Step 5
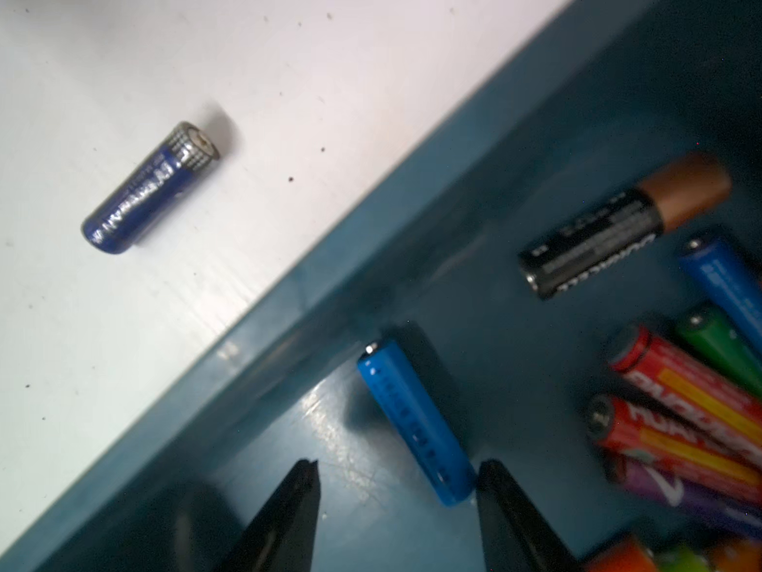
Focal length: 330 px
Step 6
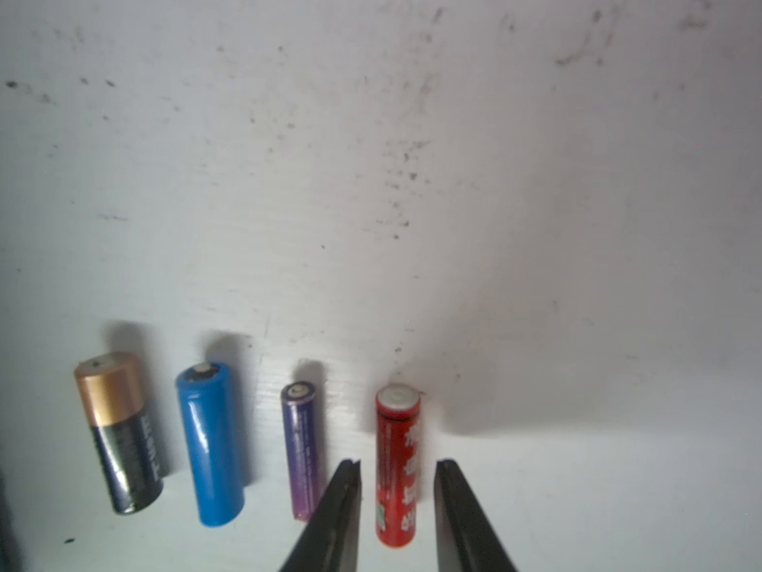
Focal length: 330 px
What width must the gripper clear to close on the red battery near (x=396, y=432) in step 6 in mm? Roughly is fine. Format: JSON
{"answer_mm": 13}
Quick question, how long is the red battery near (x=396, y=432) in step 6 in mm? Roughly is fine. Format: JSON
{"answer_mm": 50}
